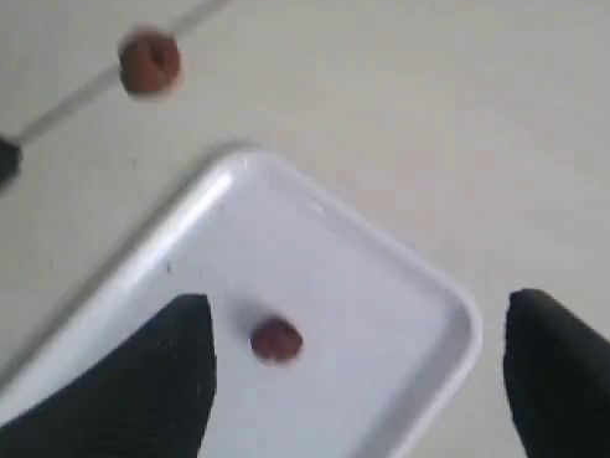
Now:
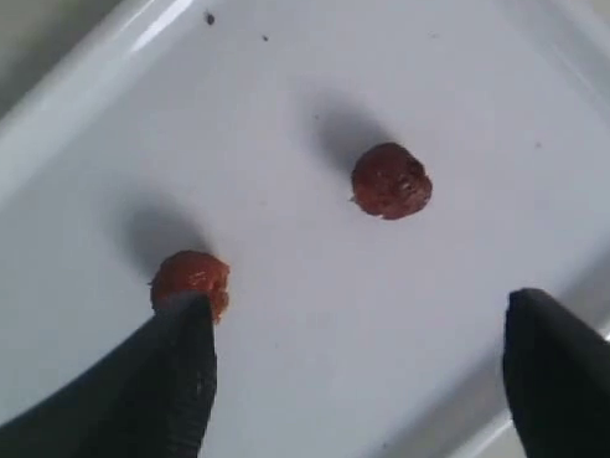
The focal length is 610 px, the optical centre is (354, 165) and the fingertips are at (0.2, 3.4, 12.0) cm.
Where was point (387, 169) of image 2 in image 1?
[272, 334]
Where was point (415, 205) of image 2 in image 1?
[293, 351]
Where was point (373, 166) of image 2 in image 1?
[263, 334]
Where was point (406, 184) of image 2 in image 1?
[285, 340]
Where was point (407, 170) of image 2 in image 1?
[285, 333]
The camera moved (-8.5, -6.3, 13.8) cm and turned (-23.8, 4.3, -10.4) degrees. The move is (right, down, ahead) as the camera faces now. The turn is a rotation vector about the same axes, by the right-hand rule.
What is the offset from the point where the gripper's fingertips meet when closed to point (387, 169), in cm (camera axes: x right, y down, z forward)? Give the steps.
Match in image 1: (272, 334)
Lens distortion: small
With the camera's turn undone = (272, 334) rotated by (23.8, -4.3, 10.4) degrees = (221, 56)
Shift in x = 221 − 387 = -166 px
Pixels from centre = 221 − 354 = -133 px
Depth = (focal length × move right − pixels from centre × move ahead) ÷ shift = (610 × (-8.5) − (-133) × 13.8) ÷ (-166) = (-5185 − (-1835.4)) ÷ (-166) = -3349.6 ÷ (-166) = 20.2 cm
Right of the camera = (x − centre x) × depth ÷ focal length = (387 − 354) × 20.2 ÷ 610 = 1.1 cm
Down from the camera = (y − centre y) × depth ÷ focal length = (169 − 165) × 20.2 ÷ 610 = 0.1 cm
From the fingertips = (right, down, depth) − fingertips = (1.1, 0.1, 20.2) − (0.2, 3.4, 12.0) = (0.9, -3.3, 8.2) cm
Would the fingertips close on that exact spot? no
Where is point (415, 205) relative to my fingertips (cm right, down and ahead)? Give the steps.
Match in image 1: (293, 351)
Lens distortion: small
With the camera's turn undone = (293, 351) rotated by (23.8, -4.3, 10.4) degrees = (240, 76)
Shift in x = 240 − 415 = -175 px
Pixels from centre = 240 − 354 = -114 px
Depth = (focal length × move right − pixels from centre × move ahead) ÷ shift = (610 × (-8.5) − (-114) × 13.8) ÷ (-175) = (-5185 − (-1573.2)) ÷ (-175) = -3611.8 ÷ (-175) = 20.6 cm
Right of the camera = (x − centre x) × depth ÷ focal length = (415 − 354) × 20.6 ÷ 610 = 2.1 cm
Down from the camera = (y − centre y) × depth ÷ focal length = (205 − 165) × 20.6 ÷ 610 = 1.4 cm
From the fingertips = (right, down, depth) − fingertips = (2.1, 1.4, 20.6) − (0.2, 3.4, 12.0) = (1.9, -2.0, 8.6) cm
Would the fingertips close on that exact spot? no
